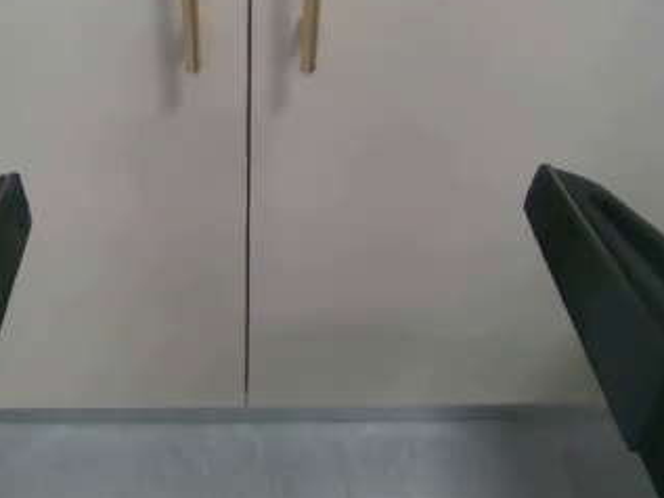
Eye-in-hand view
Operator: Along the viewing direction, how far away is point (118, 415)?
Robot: About 0.828 metres.
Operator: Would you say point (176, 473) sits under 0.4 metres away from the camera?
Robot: No.
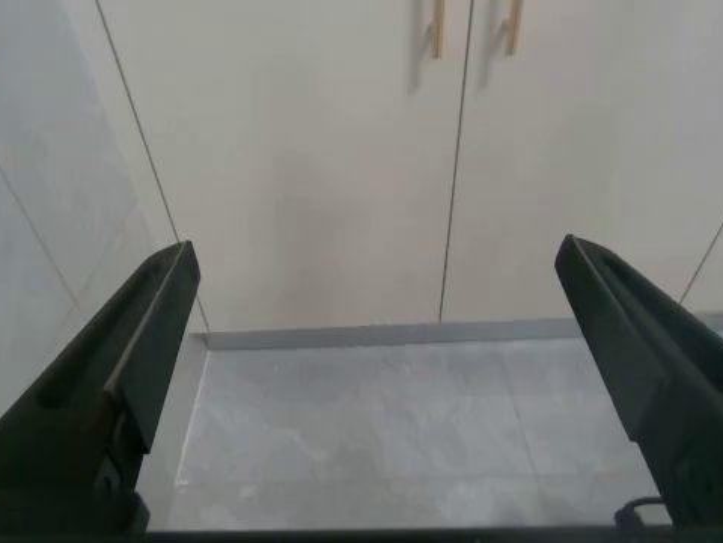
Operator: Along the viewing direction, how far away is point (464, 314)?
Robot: About 0.800 metres.
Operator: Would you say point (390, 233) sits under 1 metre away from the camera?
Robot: Yes.
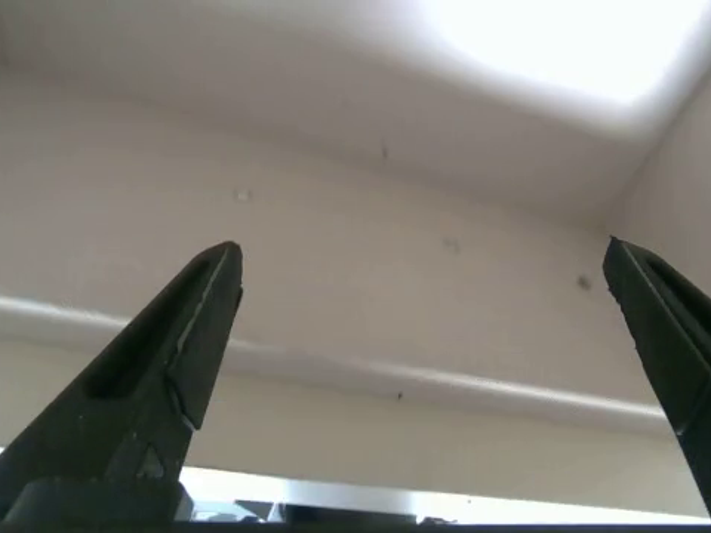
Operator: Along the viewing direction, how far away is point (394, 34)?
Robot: About 0.219 metres.
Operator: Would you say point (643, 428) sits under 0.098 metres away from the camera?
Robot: No.
